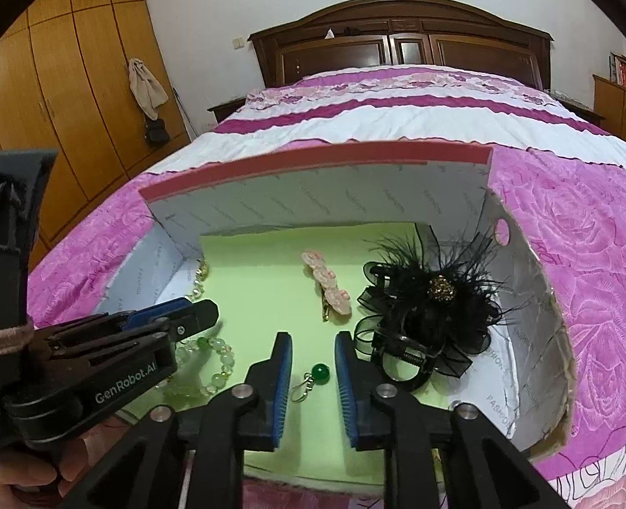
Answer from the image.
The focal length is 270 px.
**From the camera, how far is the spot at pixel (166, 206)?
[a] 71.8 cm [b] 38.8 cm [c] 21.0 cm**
[c] 21.0 cm

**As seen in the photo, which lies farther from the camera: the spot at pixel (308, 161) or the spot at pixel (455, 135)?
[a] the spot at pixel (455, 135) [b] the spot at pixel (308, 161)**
[a] the spot at pixel (455, 135)

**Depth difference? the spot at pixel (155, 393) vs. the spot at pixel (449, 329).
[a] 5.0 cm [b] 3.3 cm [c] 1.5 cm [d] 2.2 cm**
[b] 3.3 cm

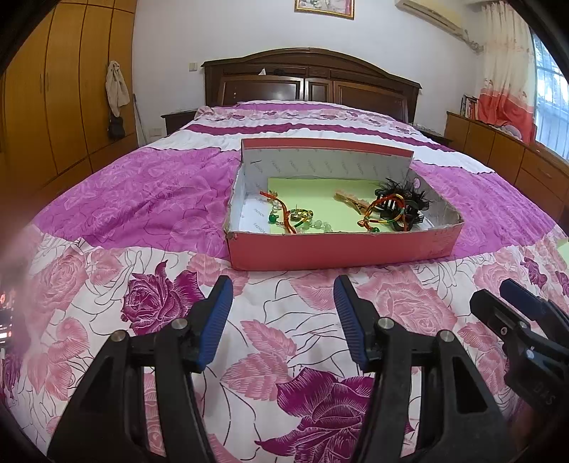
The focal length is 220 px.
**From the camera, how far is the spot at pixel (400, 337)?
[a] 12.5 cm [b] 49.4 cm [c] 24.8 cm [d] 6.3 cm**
[d] 6.3 cm

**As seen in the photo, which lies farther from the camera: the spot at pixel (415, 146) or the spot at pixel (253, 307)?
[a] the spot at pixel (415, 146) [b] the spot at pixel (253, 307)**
[a] the spot at pixel (415, 146)

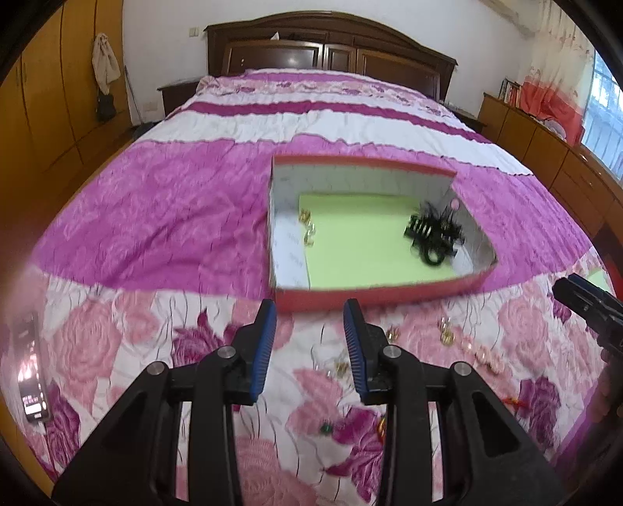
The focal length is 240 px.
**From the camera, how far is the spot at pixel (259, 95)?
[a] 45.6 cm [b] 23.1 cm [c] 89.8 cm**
[c] 89.8 cm

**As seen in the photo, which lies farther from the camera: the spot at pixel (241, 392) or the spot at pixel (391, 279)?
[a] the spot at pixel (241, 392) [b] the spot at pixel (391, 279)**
[b] the spot at pixel (391, 279)

